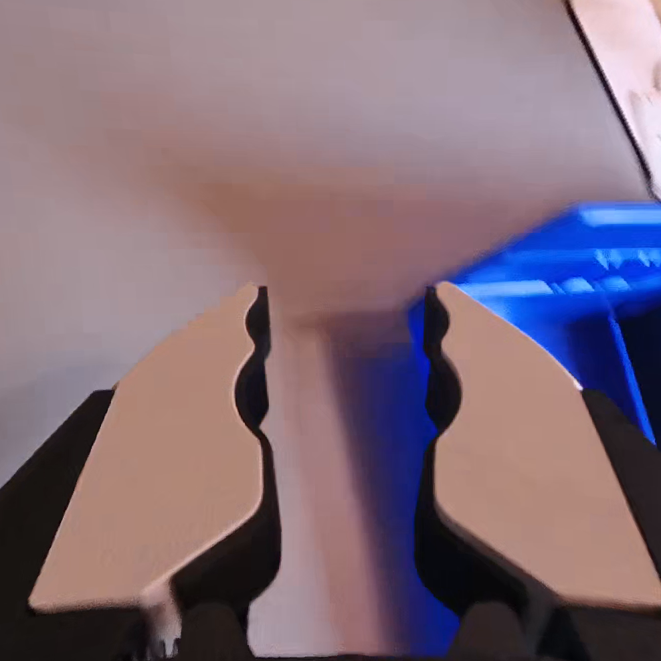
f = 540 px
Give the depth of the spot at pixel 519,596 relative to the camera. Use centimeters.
~6.4 centimeters
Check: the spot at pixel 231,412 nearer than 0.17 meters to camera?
yep
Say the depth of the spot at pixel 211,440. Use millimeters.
~84 millimeters
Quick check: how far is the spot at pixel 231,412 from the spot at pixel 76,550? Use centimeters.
~2.9 centimeters
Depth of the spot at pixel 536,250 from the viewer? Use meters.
~0.170 meters
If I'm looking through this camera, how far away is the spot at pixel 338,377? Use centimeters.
~22.3 centimeters
